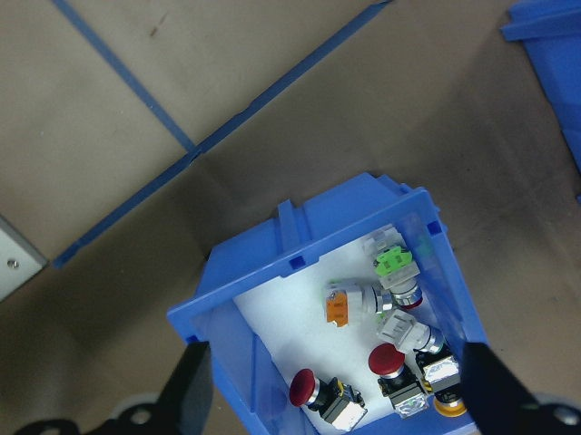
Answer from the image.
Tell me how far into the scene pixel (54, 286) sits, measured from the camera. 432 mm
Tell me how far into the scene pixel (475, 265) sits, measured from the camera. 451 mm
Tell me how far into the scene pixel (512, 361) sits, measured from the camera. 493 mm
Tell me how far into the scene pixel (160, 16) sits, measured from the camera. 361 mm
